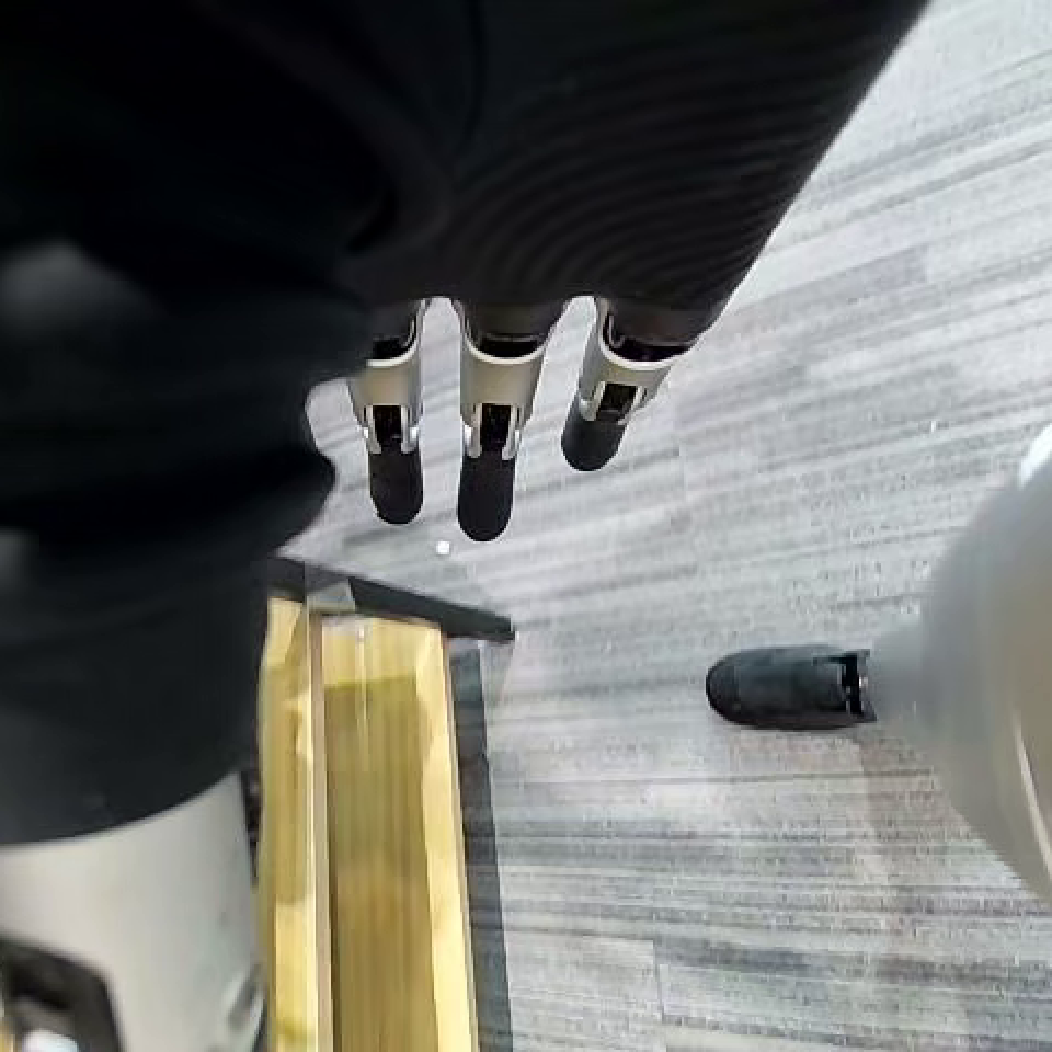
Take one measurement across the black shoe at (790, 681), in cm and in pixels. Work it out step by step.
Actual size ≈ 6.2 cm
Edges: (790, 647), (790, 728)
Size in pixels = 728 - 647 = 81 px
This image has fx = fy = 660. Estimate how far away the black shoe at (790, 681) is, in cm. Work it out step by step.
Distance = focal length × actual size / size in pixels = 660 × 6.2 / 81 = 50.5 cm
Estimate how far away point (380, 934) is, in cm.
54.3
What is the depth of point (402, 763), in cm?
57.1
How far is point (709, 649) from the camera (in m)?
0.561
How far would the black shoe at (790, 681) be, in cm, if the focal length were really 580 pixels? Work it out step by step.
Distance = focal length × actual size / size in pixels = 580 × 6.2 / 81 = 44.4 cm
